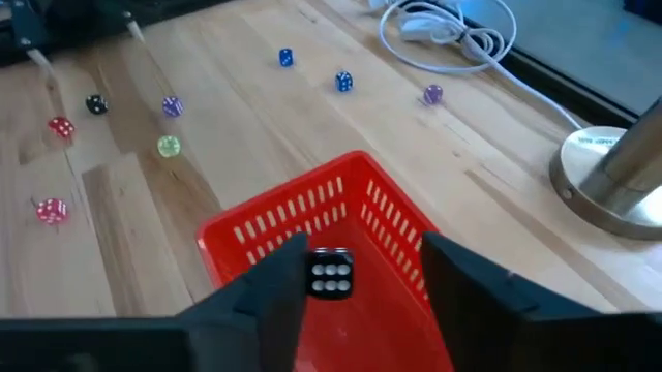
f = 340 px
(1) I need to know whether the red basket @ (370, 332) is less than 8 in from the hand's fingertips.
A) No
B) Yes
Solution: B)
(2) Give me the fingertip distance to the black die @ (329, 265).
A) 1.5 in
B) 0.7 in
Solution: B)
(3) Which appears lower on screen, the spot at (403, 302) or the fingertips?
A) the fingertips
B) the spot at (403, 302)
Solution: B)
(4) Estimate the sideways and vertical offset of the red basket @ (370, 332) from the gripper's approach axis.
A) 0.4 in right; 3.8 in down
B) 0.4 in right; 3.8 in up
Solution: A)
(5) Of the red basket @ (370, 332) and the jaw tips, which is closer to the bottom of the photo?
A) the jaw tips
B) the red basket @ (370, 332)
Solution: B)
